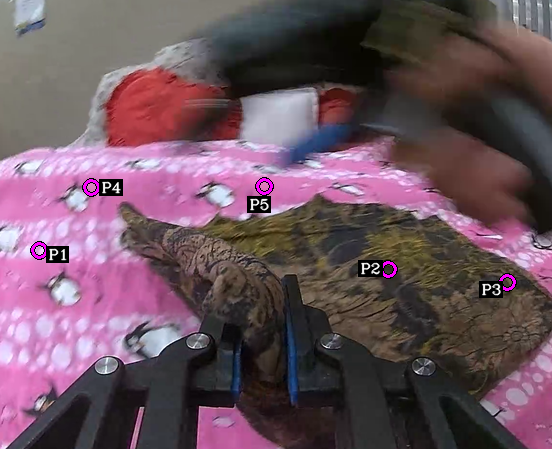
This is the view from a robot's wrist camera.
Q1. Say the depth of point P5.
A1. 40.8 cm.

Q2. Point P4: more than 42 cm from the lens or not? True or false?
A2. False.

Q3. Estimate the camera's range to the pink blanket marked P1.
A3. 26.1 cm.

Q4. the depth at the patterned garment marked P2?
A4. 30.0 cm.

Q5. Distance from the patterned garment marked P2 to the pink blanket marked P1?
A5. 39.1 cm.

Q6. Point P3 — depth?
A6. 26.5 cm.

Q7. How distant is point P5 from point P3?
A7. 34.1 cm.

